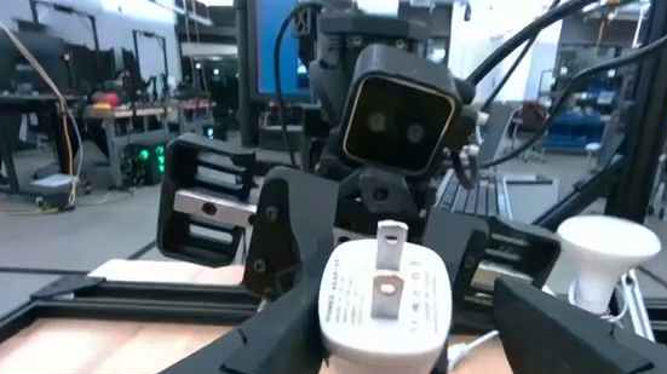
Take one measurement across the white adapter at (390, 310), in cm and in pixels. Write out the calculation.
True size ≈ 3.0 cm
Edge pixels: (318, 310), (450, 310)
Apparent size = 450 - 318 = 132 px
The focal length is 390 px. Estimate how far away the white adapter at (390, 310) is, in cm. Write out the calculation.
Distance = focal length * true size / apparent size = 390 * 3.0 / 132 = 8.9 cm
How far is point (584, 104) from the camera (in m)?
5.053
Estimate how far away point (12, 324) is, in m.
0.457
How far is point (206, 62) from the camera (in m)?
5.201
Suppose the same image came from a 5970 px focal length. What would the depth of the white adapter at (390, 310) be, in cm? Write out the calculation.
Distance = focal length * true size / apparent size = 5970 * 3.0 / 132 = 135.7 cm
